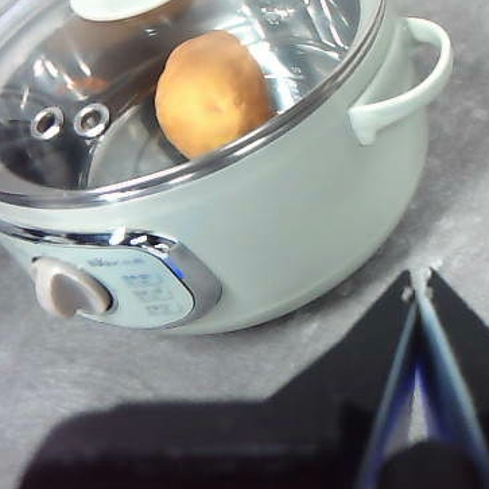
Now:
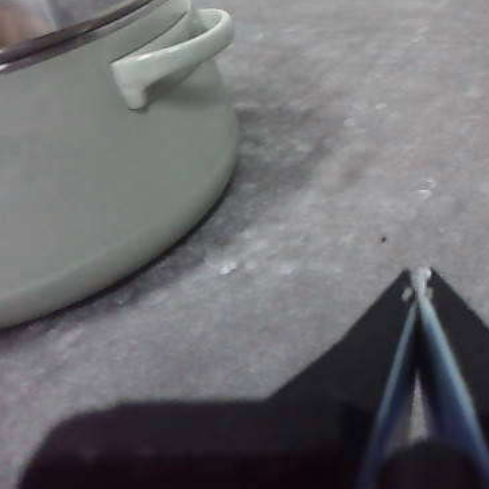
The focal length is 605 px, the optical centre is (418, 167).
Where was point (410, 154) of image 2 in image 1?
out of view
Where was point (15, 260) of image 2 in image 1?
[272, 286]
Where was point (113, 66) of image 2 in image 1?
[351, 112]
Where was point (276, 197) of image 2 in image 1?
[465, 179]
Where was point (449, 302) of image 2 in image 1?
on the gripper
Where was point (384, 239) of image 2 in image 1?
out of view
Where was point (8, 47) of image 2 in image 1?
[267, 119]
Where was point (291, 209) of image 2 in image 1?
[483, 196]
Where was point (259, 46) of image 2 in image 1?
out of view
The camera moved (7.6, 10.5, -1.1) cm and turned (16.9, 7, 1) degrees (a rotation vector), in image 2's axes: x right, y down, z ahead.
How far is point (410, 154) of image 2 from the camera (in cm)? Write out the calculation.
Match in image 1: out of view, so can't triangulate
Depth by eye ≈ 41.8 cm
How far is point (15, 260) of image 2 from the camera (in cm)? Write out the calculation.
Match in image 1: (272, 286)
Lens distortion: small
Without the rotation = (272, 286) rotated by (-16.9, -7, -1) degrees = (173, 503)
Shift in y = 503 - 260 = 243 px
Pixels from centre = 503 - 167 = 336 px
Depth = (focal length × move down - pixels from centre × move ahead) / shift = (605 × 10.5 - 336 × (-1.1)) / 243 = (6352.5 - (-369.6)) / 243 = 6722.1 / 243 = 27.7 cm
